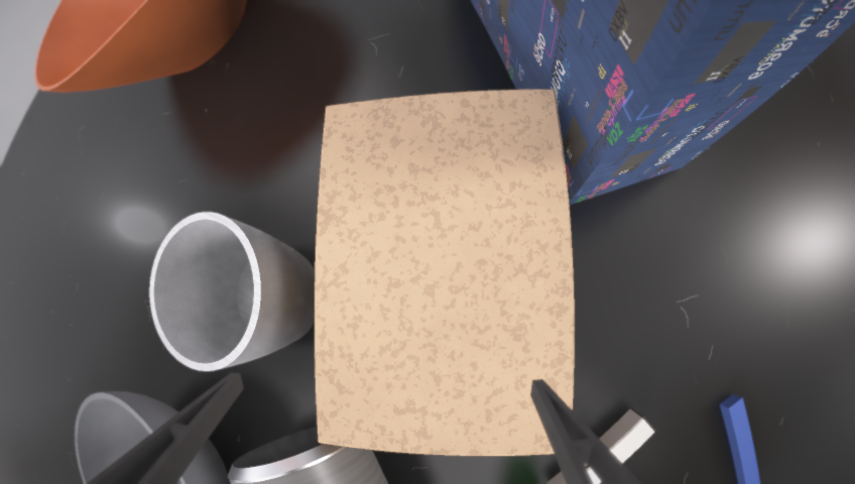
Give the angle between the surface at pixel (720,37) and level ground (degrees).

90

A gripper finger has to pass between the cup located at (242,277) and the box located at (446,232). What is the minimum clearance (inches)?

0.8

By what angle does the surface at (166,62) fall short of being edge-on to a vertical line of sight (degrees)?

34

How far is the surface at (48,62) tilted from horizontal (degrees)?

72

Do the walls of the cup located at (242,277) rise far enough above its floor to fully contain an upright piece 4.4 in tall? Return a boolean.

False

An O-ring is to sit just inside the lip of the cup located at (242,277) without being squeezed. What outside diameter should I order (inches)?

2.2

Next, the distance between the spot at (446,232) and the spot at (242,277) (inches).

5.1

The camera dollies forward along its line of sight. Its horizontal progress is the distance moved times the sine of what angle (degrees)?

13

